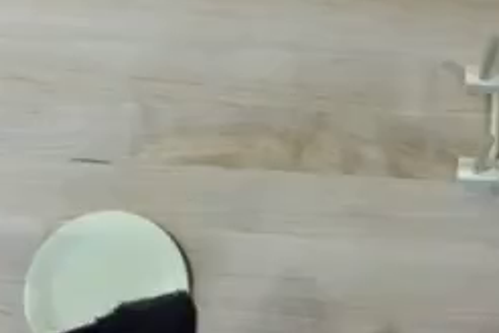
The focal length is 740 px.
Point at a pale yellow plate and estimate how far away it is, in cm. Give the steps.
Location: (108, 262)
Endpoints: (25, 290), (171, 240)
Span in pixels = √((171 - 25)² + (290 - 240)²) = 154 px
Actual span ≈ 10.8 cm
Depth = focal length × actual span / span in pixels = 740 × 10.8 / 154 = 51.9 cm
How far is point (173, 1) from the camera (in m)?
0.556
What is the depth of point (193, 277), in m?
0.519
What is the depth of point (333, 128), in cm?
53.3
